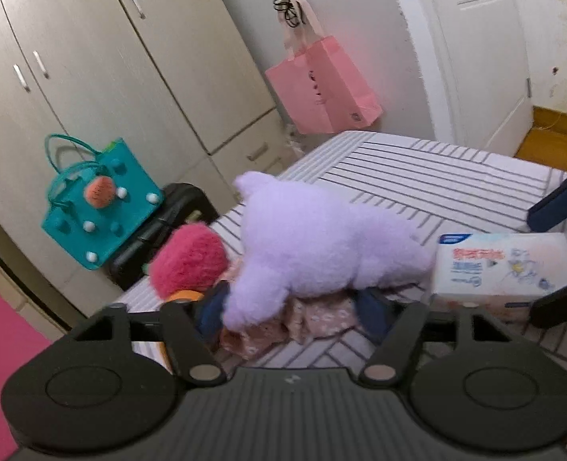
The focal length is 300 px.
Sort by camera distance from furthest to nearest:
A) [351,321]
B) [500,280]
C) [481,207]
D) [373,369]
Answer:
[481,207] → [351,321] → [500,280] → [373,369]

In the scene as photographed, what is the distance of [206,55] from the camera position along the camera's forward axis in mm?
873

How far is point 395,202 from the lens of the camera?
21.3 cm

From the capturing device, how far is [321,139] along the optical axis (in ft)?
3.274

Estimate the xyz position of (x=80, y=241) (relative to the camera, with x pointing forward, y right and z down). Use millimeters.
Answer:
(623, -511, 34)

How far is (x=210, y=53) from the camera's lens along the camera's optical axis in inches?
34.65

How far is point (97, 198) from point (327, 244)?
663 millimetres

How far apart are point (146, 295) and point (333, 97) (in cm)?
70.0

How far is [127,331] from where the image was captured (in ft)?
0.252

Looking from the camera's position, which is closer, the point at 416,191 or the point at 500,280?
the point at 500,280

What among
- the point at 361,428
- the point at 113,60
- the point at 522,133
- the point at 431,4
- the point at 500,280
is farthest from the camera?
the point at 522,133

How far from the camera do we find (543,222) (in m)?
0.117

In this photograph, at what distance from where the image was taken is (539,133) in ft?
3.379

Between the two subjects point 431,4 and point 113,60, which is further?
point 113,60

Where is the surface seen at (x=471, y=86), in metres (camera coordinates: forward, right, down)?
(0.678, 0.557, -0.423)

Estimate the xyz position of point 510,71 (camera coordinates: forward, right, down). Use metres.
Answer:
(0.795, 0.903, -0.620)

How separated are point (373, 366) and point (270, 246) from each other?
0.244ft

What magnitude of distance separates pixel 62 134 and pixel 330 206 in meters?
0.854

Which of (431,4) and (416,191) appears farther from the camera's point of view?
(431,4)

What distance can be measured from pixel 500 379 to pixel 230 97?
1.091 metres

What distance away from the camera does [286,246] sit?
128 millimetres

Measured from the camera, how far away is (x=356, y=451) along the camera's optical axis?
0.118 ft

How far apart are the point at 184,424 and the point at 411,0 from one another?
763 mm
